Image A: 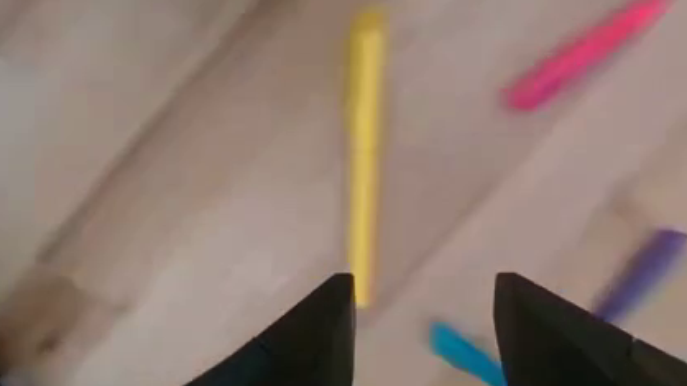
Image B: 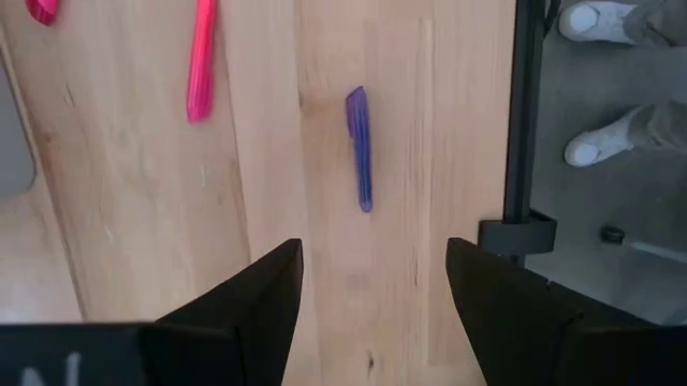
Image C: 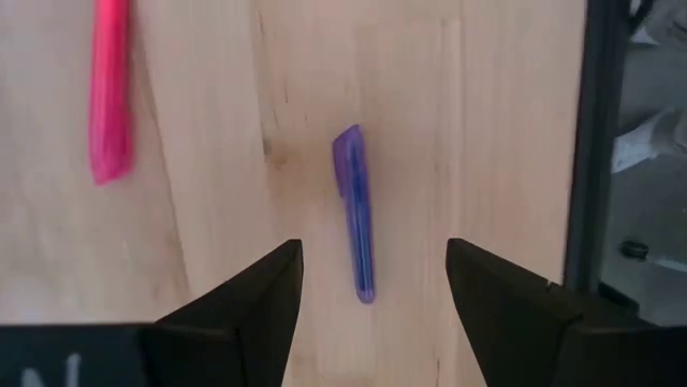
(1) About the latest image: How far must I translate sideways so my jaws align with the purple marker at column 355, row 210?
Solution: Roughly 0.6 centimetres left.
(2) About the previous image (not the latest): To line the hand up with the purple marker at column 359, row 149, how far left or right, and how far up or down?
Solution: Move 0.1 centimetres left and 0.2 centimetres up.
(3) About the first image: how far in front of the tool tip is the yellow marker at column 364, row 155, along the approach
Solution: Approximately 13.9 centimetres.
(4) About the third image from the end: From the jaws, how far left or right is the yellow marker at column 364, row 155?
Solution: Should be 1.8 centimetres left.
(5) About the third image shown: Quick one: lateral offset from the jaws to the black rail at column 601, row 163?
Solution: Looks like 11.7 centimetres right.
